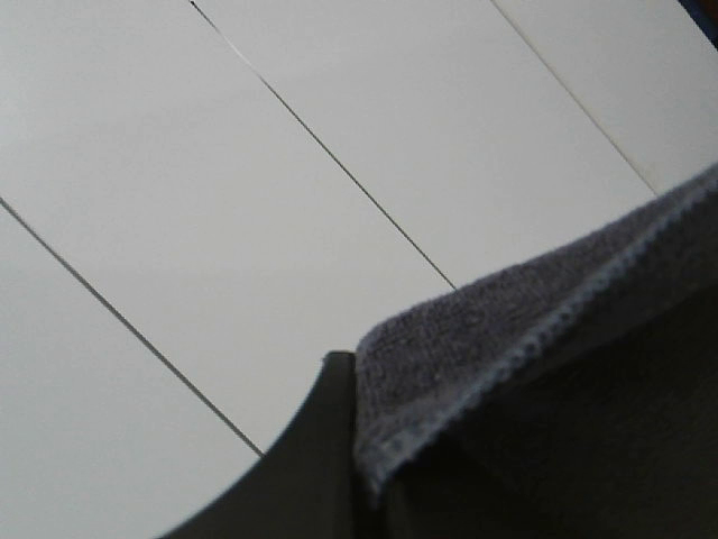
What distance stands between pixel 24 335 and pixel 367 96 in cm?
55.7

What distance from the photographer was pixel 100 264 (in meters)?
0.718

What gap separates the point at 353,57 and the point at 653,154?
0.530 m

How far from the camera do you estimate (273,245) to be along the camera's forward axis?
2.511ft

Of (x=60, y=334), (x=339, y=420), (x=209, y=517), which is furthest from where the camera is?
(x=60, y=334)

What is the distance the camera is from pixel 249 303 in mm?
746

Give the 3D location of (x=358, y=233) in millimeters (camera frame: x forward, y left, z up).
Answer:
(793, -2, 17)

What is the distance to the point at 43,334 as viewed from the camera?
694mm

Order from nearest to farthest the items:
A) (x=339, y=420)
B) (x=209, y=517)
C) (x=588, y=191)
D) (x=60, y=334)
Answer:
(x=209, y=517) → (x=339, y=420) → (x=60, y=334) → (x=588, y=191)

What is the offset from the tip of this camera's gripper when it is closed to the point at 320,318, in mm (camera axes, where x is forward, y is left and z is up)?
(640, 50, -69)

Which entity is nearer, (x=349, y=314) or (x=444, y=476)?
(x=444, y=476)

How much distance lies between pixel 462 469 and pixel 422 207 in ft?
2.465

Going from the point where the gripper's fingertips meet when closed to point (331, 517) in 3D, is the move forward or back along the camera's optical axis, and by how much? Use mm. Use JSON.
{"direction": "back", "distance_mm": 59}

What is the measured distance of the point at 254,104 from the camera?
0.789 metres

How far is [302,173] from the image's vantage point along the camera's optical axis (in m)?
0.790

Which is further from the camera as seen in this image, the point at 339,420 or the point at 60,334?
the point at 60,334

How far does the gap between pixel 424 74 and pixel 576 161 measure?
0.918 feet

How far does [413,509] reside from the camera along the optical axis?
0.210ft

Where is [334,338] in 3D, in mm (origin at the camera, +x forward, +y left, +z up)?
(760, 30, -129)

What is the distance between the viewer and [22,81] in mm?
718

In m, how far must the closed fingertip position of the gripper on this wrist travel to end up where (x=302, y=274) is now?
0.650

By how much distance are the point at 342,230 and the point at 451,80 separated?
296mm

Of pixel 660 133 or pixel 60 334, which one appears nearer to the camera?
pixel 60 334

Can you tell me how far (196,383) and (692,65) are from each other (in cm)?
99.2

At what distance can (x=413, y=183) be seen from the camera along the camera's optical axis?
819 millimetres

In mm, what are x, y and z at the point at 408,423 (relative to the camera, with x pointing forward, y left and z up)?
(85, -8, -27)

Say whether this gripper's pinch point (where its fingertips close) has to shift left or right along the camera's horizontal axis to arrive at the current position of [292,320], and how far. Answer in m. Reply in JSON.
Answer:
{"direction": "left", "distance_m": 0.088}
